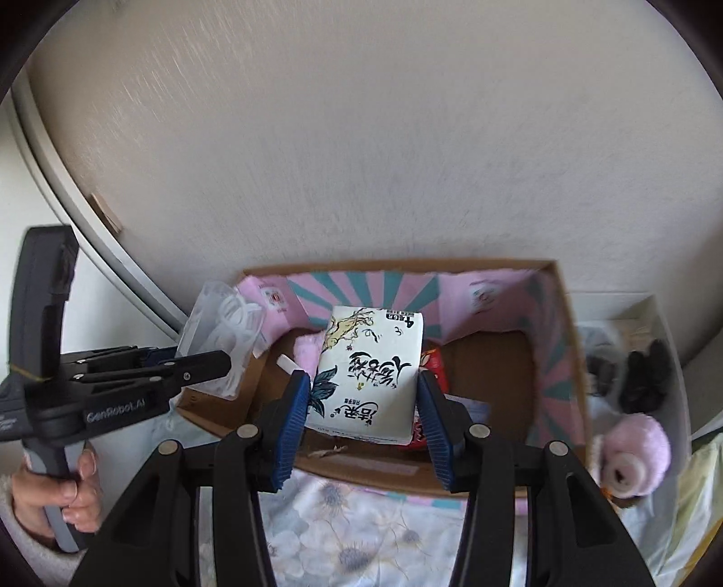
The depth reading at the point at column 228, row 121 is seventeen centimetres.
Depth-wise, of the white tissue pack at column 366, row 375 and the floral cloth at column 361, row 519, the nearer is the white tissue pack.
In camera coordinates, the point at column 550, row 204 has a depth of sixteen centimetres.
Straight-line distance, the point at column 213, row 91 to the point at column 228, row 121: three centimetres.
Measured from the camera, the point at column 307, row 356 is twenty-five centimetres away.
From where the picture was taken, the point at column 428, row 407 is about nine centimetres away.
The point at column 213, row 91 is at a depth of fourteen centimetres.
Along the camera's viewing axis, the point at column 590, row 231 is seventeen centimetres out.
